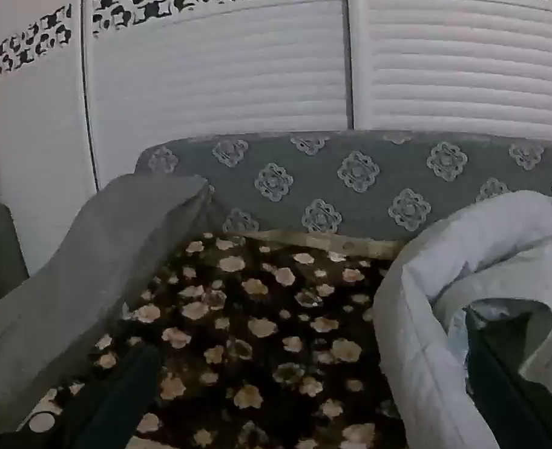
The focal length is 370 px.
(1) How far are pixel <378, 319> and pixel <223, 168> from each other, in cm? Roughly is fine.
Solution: The distance separating pixel <378, 319> and pixel <223, 168> is roughly 60cm.
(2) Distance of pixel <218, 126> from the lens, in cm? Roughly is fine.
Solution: In this image, the depth of pixel <218, 126> is roughly 110cm.
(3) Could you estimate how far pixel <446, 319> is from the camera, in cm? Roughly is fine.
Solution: The z-distance from the camera to pixel <446, 319> is 28cm.
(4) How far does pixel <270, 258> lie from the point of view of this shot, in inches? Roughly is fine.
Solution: Pixel <270, 258> is at a depth of 27in.
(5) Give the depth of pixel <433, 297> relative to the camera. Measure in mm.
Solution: The distance from the camera to pixel <433, 297> is 315mm.
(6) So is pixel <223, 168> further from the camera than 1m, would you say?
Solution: No.
